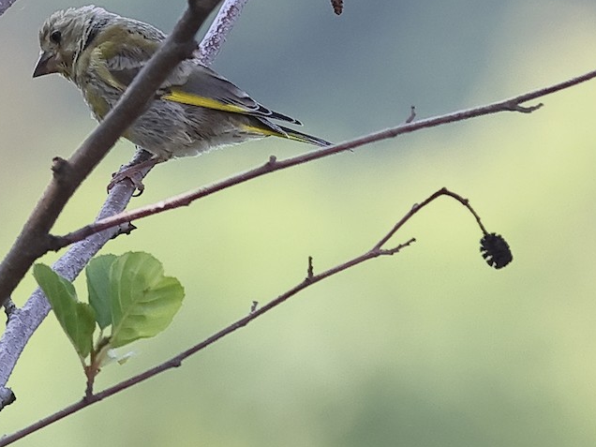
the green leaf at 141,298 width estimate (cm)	3.4
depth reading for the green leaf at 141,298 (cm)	64.8
